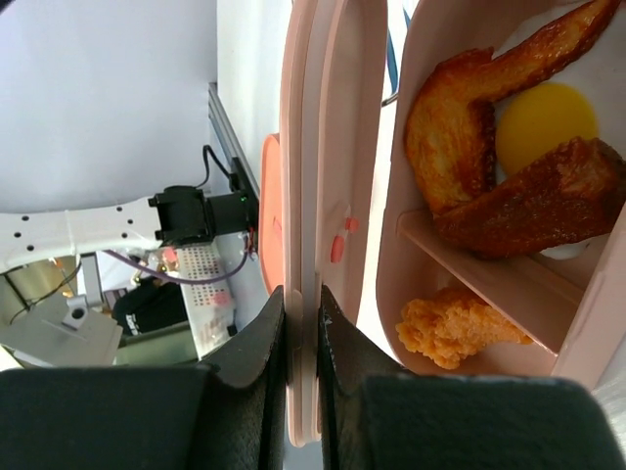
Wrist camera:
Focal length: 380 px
From where the camera is, is point <442, 91> the more distant one compared to point <66, 84>? -> no
Work out how far point <593, 66> is from the camera's viewpoint. Use cm. Reply in plain English. -> Point <593, 66> sits 12.5 centimetres from the camera.
Which has the larger distance to the camera, point <96, 319> or point <235, 186>? Reply in plain English. -> Of the pair point <96, 319> and point <235, 186>, the one farther out is point <96, 319>.
the camera and point <270, 223> less than 20 centimetres apart? -> no
how far away is point <353, 135> from the camera in this shot
Use cm. Reply in plain English. -> In this image, the depth of point <353, 135> is roughly 14.1 centimetres.
